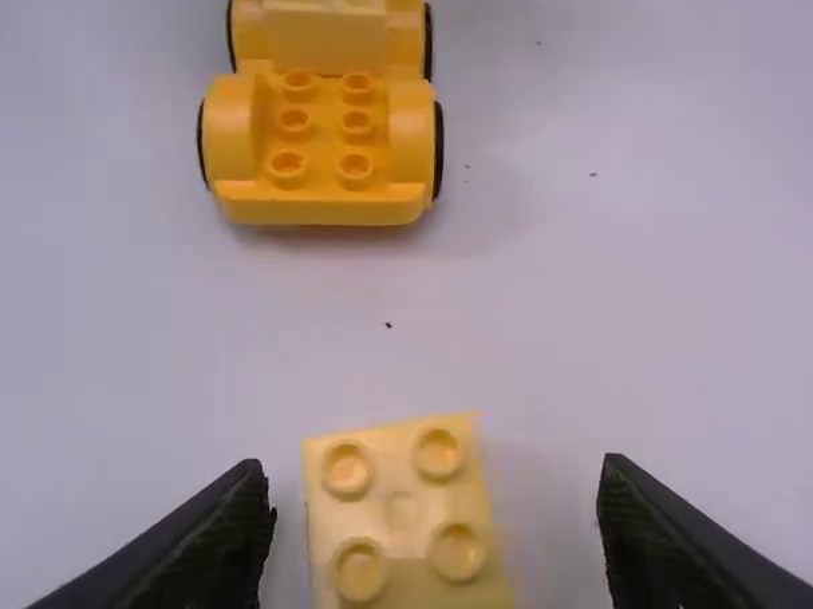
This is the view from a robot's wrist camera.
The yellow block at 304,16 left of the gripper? yes
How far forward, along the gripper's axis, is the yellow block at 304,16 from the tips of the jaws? 8.5 centimeters
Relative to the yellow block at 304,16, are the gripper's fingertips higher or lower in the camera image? lower
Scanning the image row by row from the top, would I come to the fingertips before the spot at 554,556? yes
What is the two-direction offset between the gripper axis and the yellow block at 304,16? left: 3.4 centimeters / up: 7.9 centimeters
